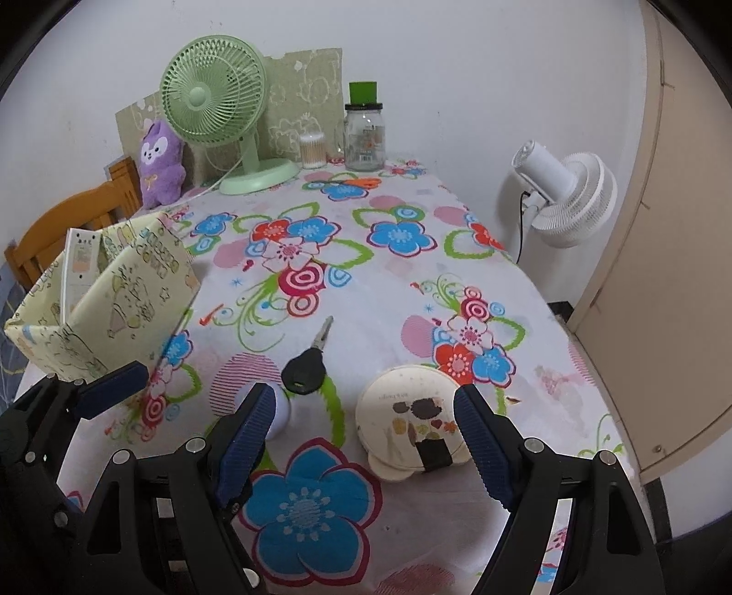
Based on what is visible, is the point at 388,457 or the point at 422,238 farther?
the point at 422,238

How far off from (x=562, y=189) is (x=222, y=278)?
0.71 m

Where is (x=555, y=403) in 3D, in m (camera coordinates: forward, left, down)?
(0.167, -0.143, 0.067)

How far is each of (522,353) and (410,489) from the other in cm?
13.9

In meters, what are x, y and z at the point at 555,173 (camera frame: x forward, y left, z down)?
(0.483, -0.447, -0.326)

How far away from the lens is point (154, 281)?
194mm

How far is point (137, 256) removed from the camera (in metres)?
0.17

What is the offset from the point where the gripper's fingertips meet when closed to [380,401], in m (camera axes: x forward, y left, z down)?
(0.045, -0.010, 0.019)

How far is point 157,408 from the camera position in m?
0.17

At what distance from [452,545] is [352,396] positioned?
0.12m

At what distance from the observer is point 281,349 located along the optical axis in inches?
8.40

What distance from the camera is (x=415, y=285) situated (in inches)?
10.29

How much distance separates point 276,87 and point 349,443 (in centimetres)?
68.2

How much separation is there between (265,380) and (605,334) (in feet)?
4.39

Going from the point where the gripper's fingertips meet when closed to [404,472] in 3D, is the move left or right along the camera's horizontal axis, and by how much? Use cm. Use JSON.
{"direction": "right", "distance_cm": 2.2}

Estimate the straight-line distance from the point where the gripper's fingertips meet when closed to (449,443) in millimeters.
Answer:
68

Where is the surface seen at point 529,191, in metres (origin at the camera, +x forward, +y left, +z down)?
(0.568, -0.415, -0.306)

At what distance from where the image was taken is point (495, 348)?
0.21 m

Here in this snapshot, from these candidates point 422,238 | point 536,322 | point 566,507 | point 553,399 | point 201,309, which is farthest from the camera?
point 422,238

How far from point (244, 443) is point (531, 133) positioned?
2.925 ft

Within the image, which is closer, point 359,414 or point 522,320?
point 359,414

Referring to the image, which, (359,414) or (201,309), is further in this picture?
(201,309)

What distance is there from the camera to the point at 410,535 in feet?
0.39

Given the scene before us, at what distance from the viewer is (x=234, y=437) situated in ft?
0.25

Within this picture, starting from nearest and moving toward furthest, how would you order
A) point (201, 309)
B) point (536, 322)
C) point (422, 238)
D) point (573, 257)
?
point (536, 322)
point (201, 309)
point (422, 238)
point (573, 257)

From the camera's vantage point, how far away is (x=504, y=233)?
0.81 meters

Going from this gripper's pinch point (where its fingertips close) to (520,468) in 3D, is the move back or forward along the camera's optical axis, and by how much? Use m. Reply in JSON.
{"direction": "back", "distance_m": 0.066}
